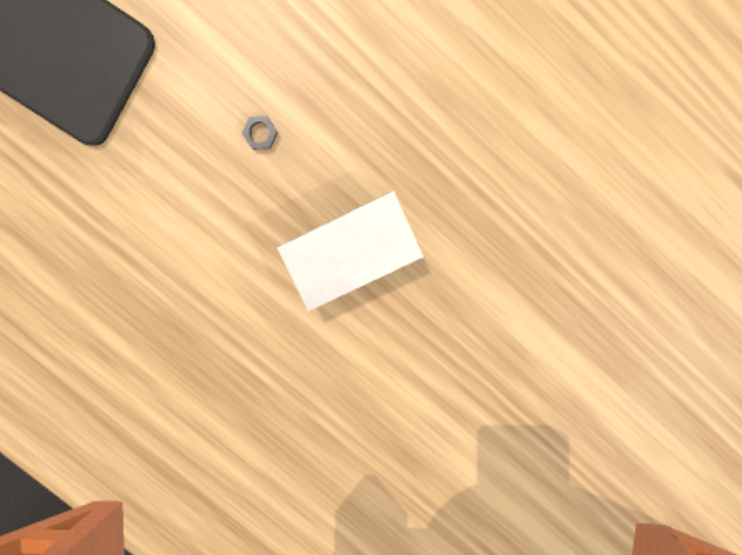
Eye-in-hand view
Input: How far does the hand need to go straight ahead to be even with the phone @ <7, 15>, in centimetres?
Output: 25.7
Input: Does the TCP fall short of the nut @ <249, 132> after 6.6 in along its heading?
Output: yes
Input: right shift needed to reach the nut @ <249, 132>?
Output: no
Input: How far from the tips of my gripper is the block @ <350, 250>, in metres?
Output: 0.232
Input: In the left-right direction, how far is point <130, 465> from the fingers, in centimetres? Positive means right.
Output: -13.7
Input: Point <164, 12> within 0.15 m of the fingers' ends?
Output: no
